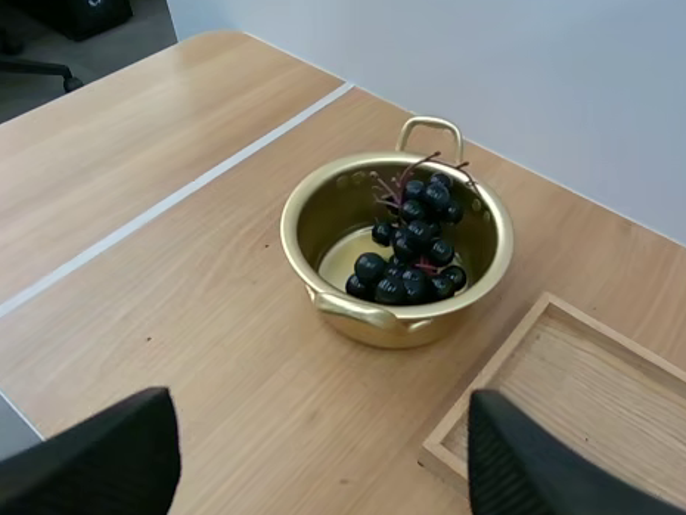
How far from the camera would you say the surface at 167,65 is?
~68.0 cm
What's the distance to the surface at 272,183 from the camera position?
~54.1 cm
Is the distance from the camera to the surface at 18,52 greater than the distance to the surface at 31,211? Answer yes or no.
Yes
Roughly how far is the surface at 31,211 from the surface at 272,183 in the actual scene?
~21.0 cm
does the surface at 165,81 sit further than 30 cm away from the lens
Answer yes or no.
Yes
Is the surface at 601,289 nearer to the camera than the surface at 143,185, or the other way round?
The surface at 601,289
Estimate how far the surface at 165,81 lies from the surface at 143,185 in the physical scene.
~17.5 cm
